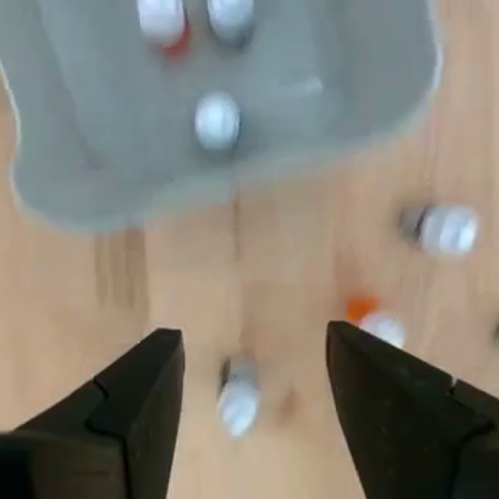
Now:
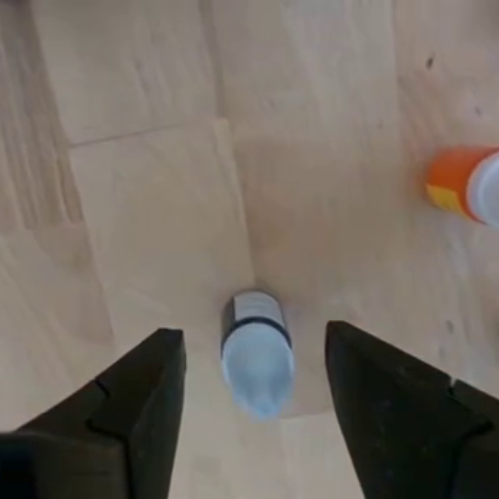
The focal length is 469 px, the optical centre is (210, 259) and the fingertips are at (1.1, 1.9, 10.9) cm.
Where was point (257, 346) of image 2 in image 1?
[241, 392]
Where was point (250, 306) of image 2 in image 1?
[239, 366]
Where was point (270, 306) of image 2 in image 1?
[250, 367]
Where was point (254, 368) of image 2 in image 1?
[238, 404]
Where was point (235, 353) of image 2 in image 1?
[228, 395]
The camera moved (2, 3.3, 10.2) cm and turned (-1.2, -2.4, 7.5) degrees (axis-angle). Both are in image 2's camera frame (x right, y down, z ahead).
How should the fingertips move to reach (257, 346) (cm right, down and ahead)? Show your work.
Same point in image 1: (241, 392)
Lens distortion: small, but there's too little parallax to triangulate reliably
Estimated depth ≈ 11.6 cm
Right of the camera = (x - centre x) · depth / focal length = (257 - 210) · 11.6 / 469 = 1.2 cm
Down from the camera = (y - centre y) · depth / focal length = (346 - 259) · 11.6 / 469 = 2.2 cm
Offset = (right, down, depth) - fingertips = (1.2, 2.2, 11.6) - (1.1, 1.9, 10.9) = (0.1, 0.3, 0.7) cm
If I closed now, would that point be between the fingertips? maybe
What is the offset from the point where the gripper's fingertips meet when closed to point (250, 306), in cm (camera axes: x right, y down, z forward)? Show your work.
Same point in image 1: (239, 366)
Lens distortion: small
With the camera's turn undone = (239, 366) rotated by (1.2, 2.4, -7.5) degrees = (272, 350)
Parallax in y = 350 - 306 = 44 px
Pixels from centre = 350 - 259 = 91 px
Depth = (focal length · move down - pixels from centre · move ahead) / parallax = (469 · 3.3 - 91 · 10.2) / 44 = (1547.7 - 928.2) / 44 = 619.5 / 44 = 14.1 cm
Right of the camera = (x - centre x) · depth / focal length = (250 - 210) · 14.1 / 469 = 1.2 cm
Down from the camera = (y - centre y) · depth / focal length = (306 - 259) · 14.1 / 469 = 1.4 cm
Offset = (right, down, depth) - fingertips = (1.2, 1.4, 14.1) - (1.1, 1.9, 10.9) = (0.1, -0.5, 3.2) cm
If I closed now, would that point be between the fingertips? no
